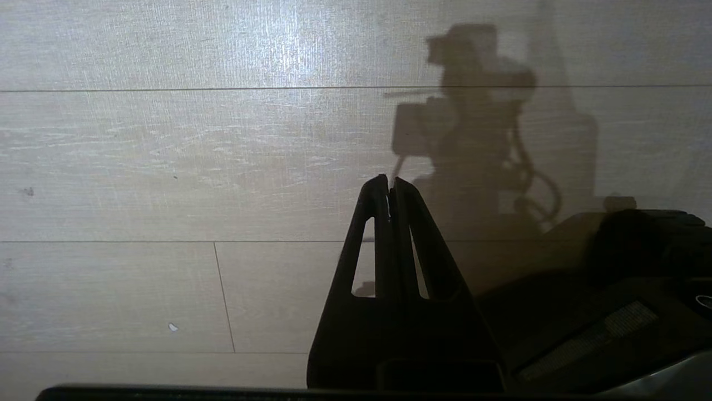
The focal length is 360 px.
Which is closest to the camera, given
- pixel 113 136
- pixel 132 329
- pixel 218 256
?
pixel 113 136

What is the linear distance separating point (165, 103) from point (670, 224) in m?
0.601

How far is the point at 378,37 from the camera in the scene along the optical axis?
386 millimetres

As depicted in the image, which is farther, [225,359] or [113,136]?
[225,359]

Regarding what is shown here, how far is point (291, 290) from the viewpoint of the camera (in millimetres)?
507

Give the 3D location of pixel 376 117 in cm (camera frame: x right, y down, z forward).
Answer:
(2.3, -9.9, 41.8)

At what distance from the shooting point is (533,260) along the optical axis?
48.8cm

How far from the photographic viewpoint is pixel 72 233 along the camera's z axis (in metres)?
0.483

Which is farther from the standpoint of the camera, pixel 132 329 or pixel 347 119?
pixel 132 329

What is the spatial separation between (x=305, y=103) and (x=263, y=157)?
0.083 meters

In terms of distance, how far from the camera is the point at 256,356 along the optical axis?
0.556m

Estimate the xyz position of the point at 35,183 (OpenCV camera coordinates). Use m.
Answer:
(-0.410, -0.025, 0.456)

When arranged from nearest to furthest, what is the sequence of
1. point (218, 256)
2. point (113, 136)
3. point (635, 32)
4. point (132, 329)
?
point (635, 32) → point (113, 136) → point (218, 256) → point (132, 329)

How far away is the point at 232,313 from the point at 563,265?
18.52 inches

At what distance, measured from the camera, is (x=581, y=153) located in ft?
1.419

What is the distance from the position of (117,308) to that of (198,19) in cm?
42.5

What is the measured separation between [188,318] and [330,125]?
35.8 centimetres

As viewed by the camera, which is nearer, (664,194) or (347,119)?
(347,119)

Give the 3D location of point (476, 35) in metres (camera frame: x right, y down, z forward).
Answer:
(0.128, -0.178, 0.385)

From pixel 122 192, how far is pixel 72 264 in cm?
14.8

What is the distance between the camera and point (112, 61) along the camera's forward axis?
1.304 ft

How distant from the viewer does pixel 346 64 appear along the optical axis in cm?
39.6

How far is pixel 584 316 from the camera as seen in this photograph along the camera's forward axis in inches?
12.08
